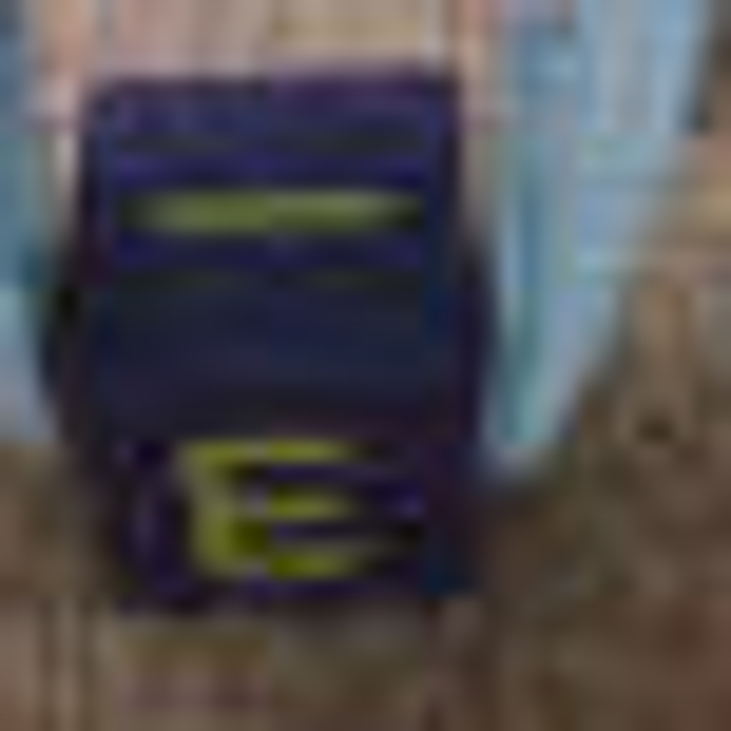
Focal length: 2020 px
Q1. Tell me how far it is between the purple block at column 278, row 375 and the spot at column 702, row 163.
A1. 7.7 cm.

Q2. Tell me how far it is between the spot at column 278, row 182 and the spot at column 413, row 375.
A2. 2.2 cm.

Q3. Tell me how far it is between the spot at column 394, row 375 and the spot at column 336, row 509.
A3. 2.2 cm.

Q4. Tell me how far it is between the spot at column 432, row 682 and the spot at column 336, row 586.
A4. 1.3 cm.

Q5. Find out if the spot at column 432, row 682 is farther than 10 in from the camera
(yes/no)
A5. No.

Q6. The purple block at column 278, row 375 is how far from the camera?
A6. 16.7 cm.

